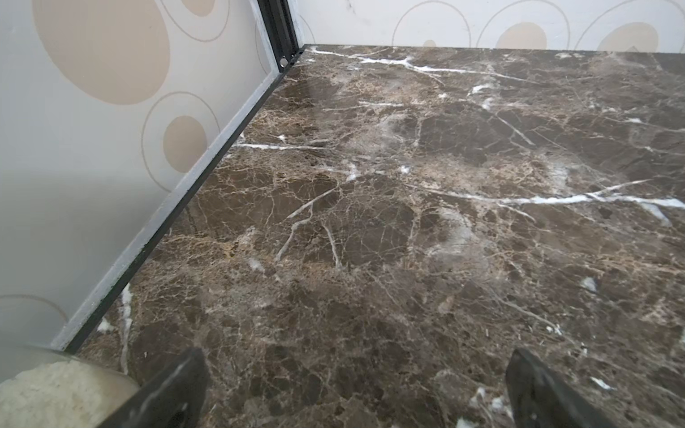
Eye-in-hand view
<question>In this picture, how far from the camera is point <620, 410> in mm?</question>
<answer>137 millimeters</answer>
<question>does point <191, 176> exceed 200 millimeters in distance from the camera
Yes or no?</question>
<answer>Yes</answer>
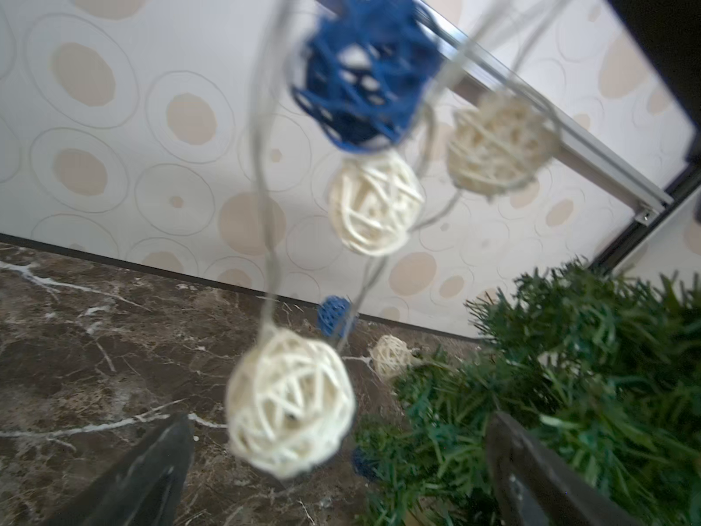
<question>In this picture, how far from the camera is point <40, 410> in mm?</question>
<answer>246 millimeters</answer>
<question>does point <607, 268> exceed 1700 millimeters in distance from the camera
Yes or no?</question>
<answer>No</answer>
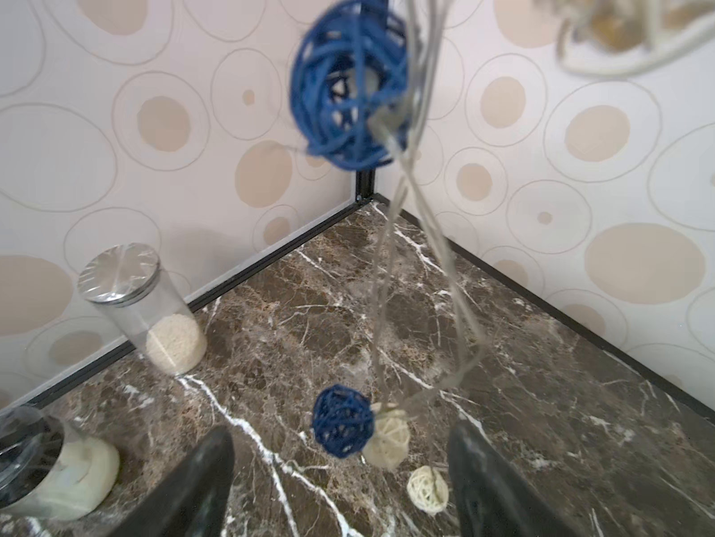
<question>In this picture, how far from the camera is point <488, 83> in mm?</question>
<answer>403 millimeters</answer>
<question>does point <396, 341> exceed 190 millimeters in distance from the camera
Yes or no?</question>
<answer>Yes</answer>
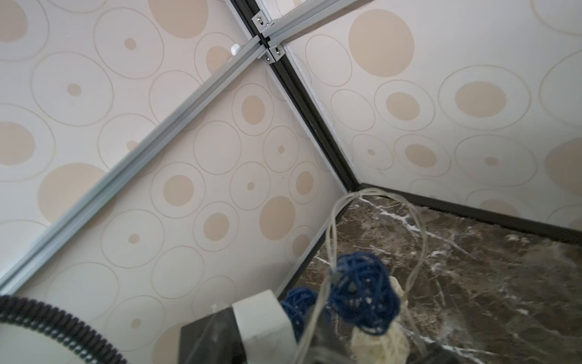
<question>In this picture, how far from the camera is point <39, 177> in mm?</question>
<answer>356 millimeters</answer>
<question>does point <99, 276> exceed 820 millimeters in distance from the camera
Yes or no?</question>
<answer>No</answer>
